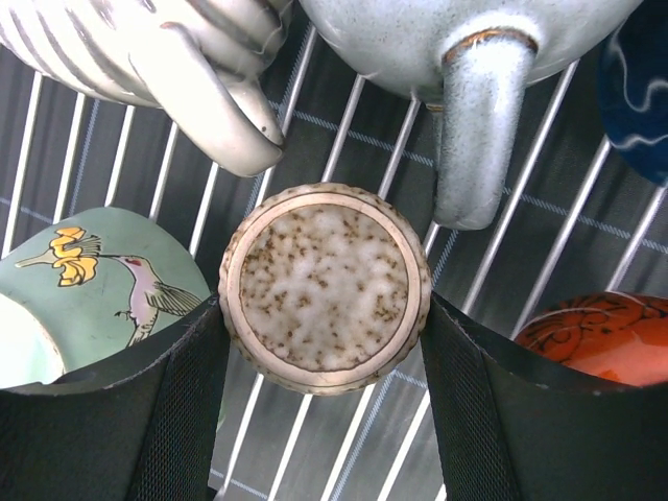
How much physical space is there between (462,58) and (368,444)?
0.205 m

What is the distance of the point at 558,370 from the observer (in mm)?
77

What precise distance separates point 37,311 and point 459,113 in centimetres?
13.8

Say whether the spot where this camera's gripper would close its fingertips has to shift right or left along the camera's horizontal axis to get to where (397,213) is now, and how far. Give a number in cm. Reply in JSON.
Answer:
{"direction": "right", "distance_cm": 2.2}

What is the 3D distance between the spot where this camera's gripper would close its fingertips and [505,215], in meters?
0.104

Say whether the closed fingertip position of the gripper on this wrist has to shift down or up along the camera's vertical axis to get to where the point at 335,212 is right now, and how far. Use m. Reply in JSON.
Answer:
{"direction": "up", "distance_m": 0.030}

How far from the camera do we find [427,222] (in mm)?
204

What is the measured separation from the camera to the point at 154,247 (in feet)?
0.554

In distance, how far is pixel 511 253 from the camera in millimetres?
199

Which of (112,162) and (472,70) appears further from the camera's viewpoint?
(112,162)

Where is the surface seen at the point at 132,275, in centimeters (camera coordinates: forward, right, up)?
(15.3, -7.6, -0.8)

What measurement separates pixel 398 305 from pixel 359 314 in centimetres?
1.2

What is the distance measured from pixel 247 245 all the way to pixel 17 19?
8.3cm

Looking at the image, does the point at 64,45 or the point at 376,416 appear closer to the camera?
the point at 64,45

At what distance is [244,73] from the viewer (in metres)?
0.133

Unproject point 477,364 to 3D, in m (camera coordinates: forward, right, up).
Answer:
(0.084, 0.029, -0.023)

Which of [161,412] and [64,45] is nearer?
[161,412]

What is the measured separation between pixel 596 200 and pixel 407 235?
0.123 m

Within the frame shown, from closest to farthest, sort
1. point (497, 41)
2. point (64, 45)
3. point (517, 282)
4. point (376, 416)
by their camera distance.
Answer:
point (497, 41) → point (64, 45) → point (517, 282) → point (376, 416)

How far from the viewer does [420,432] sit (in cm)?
10.2

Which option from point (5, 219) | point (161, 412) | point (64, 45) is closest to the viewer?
point (161, 412)

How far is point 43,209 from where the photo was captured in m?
0.244

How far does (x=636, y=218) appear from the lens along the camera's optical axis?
7.36 inches

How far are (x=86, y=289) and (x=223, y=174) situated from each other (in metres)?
0.100

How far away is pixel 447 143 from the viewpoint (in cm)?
9.6

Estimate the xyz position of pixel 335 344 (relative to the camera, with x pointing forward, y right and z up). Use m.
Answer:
(0.120, 0.000, -0.027)

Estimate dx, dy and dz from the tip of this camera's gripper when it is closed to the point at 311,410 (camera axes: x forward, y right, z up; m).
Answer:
(0.082, -0.010, -0.071)
